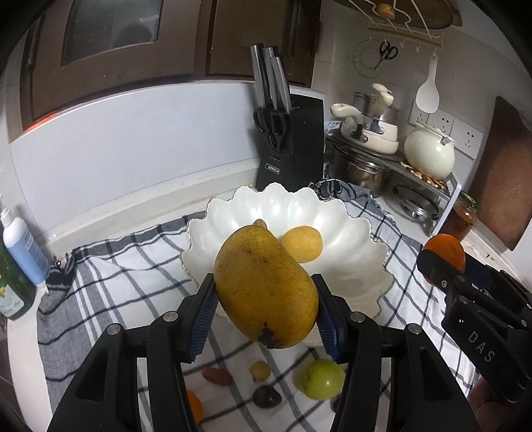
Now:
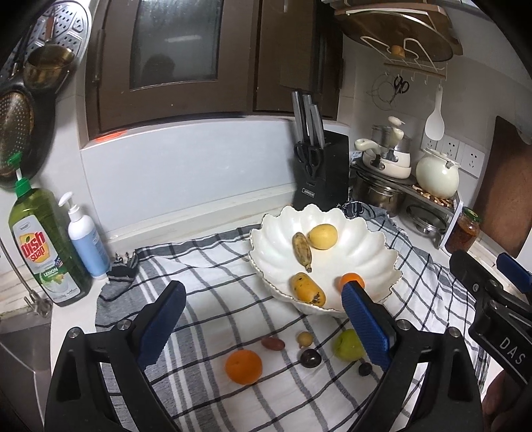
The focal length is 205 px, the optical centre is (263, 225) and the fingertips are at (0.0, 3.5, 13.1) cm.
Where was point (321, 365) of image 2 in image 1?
[282, 404]
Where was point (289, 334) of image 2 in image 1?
[240, 362]
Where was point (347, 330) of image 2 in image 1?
[316, 363]
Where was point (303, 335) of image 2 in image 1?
[257, 367]
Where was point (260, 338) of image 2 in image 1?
[201, 367]
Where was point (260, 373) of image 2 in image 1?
[201, 414]
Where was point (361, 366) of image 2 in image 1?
[336, 403]
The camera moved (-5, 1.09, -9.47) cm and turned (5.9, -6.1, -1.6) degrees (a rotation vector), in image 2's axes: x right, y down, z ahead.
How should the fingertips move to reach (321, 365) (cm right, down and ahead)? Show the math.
Same point in image 1: (282, 404)
Lens distortion: too large to triangulate
Depth: about 23.0 cm
Right of the camera: about 8.1 cm
Down from the camera: about 19.5 cm
Offset = (right, down, depth) - fingertips = (8.1, 19.5, 23.0) - (0.0, 3.5, 13.1) = (8.1, 16.0, 9.9) cm
Would the fingertips close on that exact spot? no
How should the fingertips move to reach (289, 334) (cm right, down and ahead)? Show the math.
Same point in image 1: (240, 362)
Lens distortion: too large to triangulate
Depth: about 27.5 cm
Right of the camera: about 3.9 cm
Down from the camera: about 16.2 cm
Offset = (right, down, depth) - fingertips = (3.9, 16.2, 27.5) - (0.0, 3.5, 13.1) = (3.9, 12.7, 14.4) cm
Would the fingertips close on that exact spot? no
